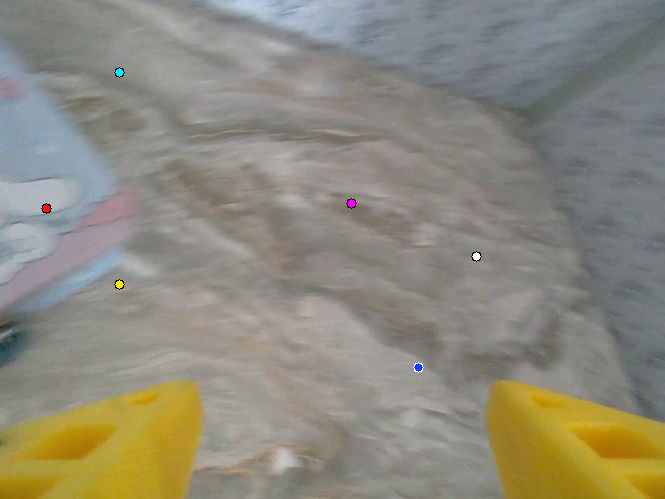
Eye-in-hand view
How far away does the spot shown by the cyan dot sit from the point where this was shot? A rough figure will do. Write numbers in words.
thirteen inches
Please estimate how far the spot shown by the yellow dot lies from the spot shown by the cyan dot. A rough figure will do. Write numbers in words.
seven inches
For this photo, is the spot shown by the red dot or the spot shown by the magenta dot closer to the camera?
the spot shown by the red dot
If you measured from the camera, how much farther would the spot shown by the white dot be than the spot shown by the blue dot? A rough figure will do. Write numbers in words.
five inches
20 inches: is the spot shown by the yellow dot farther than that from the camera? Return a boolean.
false
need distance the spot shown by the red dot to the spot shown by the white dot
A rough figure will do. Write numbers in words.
eighteen inches
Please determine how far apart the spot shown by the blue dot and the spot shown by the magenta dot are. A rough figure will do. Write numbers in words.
seven inches
